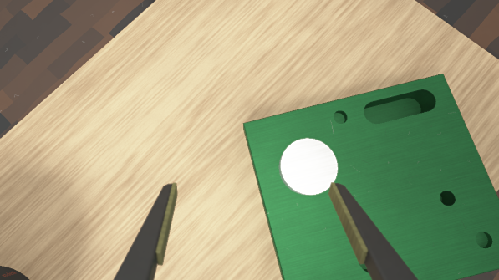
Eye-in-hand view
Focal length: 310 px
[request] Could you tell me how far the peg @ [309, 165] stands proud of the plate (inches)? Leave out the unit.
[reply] 0.4
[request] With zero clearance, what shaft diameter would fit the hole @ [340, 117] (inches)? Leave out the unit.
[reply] 0.3
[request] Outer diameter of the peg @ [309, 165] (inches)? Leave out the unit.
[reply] 1.1
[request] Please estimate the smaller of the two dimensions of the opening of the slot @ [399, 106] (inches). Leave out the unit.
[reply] 0.5
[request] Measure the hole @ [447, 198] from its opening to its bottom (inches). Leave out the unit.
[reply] 0.4
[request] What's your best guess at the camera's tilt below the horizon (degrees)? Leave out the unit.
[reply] 79
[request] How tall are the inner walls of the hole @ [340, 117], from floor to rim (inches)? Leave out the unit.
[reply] 0.2
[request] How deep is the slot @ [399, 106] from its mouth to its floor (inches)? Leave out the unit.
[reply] 0.6
